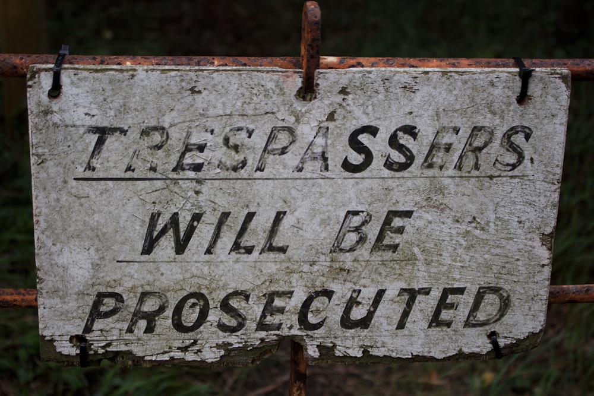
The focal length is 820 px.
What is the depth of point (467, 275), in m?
0.836
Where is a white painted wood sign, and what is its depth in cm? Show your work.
Position in the image: (294, 211)
Endpoints: (36, 219), (556, 207)
Size in the image = sqrt((556 - 36)^2 + (219 - 207)^2) = 520 px
True size ≈ 51.2 cm
Distance from the camera = focal length * true size / size in the image = 820 * 51.2 / 520 = 80.7 cm
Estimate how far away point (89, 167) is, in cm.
78.9
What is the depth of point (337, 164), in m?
0.804
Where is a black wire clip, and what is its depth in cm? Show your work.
Position in the image: (57, 72)
Endpoints: (53, 97), (64, 44)
Size in the image = sqrt((64 - 53)^2 + (97 - 44)^2) = 54 px
True size ≈ 5.1 cm
Distance from the camera = focal length * true size / size in the image = 820 * 5.1 / 54 = 77.4 cm
